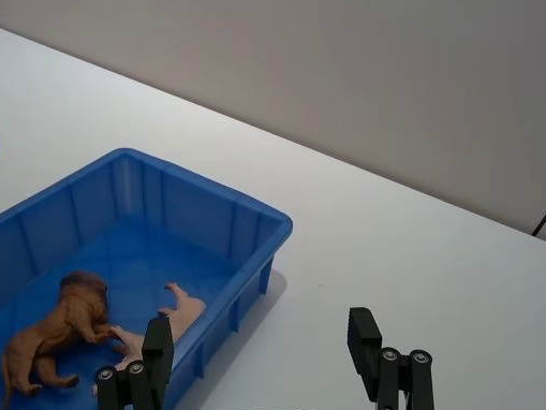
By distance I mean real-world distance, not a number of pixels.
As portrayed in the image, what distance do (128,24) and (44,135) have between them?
0.237 meters

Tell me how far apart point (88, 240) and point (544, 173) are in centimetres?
46.6

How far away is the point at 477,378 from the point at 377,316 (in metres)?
0.085

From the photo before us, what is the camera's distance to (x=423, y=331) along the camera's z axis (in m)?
0.353

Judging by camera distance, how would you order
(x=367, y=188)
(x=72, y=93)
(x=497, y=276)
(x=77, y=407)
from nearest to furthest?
(x=77, y=407) → (x=497, y=276) → (x=367, y=188) → (x=72, y=93)

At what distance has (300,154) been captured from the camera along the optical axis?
56.0cm

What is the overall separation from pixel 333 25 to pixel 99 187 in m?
0.321

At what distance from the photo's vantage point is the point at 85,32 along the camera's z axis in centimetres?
69.7

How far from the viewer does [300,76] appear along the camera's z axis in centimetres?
54.5

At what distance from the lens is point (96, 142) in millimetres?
521

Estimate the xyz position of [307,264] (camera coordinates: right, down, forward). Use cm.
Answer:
(3.2, 5.6, 39.7)

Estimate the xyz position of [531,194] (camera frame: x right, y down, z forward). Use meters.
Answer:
(0.282, -0.011, 0.476)

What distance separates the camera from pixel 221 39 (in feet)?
1.892

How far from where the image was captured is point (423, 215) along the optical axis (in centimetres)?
48.5

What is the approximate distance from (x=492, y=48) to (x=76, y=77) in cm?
58.0

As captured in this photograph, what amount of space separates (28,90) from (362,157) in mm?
491

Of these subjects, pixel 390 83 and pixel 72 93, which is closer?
pixel 390 83

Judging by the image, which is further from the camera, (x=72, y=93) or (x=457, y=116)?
(x=72, y=93)

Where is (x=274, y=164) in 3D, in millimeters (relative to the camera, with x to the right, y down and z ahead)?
(1, -50, 531)

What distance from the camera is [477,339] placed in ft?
1.161

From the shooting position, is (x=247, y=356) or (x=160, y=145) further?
(x=160, y=145)

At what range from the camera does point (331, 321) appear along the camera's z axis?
0.347m

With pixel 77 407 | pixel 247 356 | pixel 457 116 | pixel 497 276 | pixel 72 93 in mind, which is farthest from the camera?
pixel 72 93
